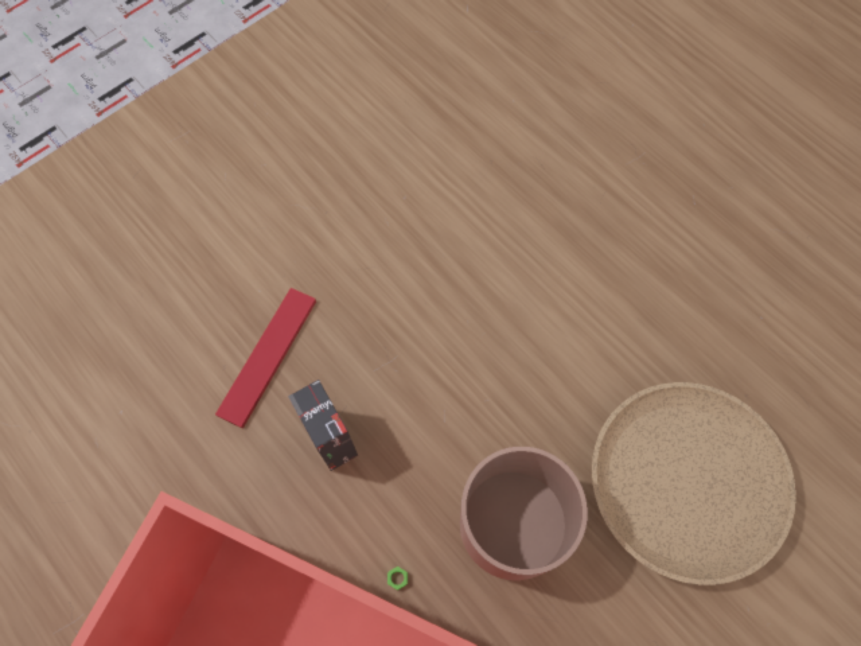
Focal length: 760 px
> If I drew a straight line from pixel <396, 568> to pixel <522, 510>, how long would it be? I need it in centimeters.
9.4
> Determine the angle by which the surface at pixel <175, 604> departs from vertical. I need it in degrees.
0
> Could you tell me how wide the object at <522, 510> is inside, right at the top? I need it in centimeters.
7.0
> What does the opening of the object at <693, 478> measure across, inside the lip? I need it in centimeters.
13.0
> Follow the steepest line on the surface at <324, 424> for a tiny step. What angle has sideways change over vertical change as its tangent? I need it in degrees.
90
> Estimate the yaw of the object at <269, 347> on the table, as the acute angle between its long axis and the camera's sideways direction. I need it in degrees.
65
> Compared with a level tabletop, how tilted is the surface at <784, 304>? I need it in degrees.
0
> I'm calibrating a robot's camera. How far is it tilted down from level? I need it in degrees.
68
